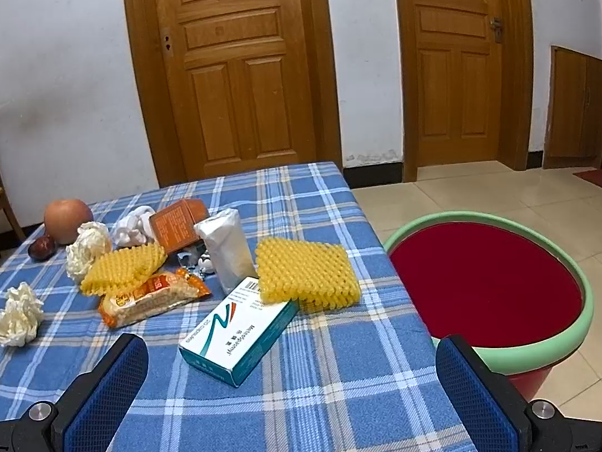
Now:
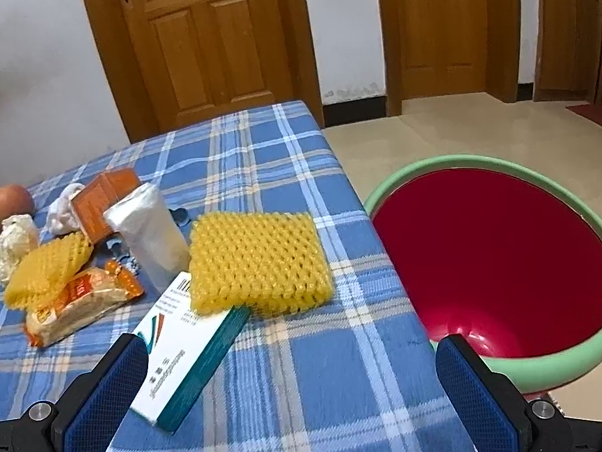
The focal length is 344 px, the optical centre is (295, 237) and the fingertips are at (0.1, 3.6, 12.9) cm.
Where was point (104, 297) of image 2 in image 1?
[178, 292]
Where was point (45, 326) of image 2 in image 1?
[123, 309]
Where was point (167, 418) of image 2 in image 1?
[237, 372]
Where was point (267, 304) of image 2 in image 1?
[314, 299]
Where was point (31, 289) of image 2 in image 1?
[112, 280]
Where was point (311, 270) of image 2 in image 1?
[346, 279]
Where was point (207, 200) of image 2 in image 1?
[259, 233]
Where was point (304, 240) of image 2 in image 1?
[340, 261]
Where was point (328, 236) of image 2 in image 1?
[356, 263]
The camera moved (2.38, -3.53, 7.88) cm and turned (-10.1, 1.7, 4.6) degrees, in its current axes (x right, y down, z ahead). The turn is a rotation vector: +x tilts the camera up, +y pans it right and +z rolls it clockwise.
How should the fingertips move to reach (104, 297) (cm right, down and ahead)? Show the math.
Same point in image 1: (178, 292)
Lens distortion: too large to triangulate
Depth: about 20.9 cm
Right of the camera: about -13.2 cm
Down from the camera: about 4.1 cm
Offset = (right, down, depth) - fingertips = (-13.2, 4.1, 20.9) - (0.1, 3.6, 12.9) = (-13.3, 0.5, 8.0) cm
Between the fingers? no
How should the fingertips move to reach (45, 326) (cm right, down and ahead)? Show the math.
Same point in image 1: (123, 309)
Lens distortion: too large to triangulate
Depth: about 18.7 cm
Right of the camera: about -17.4 cm
Down from the camera: about 6.2 cm
Offset = (right, down, depth) - fingertips = (-17.4, 6.2, 18.7) - (0.1, 3.6, 12.9) = (-17.5, 2.6, 5.8) cm
Between the fingers? no
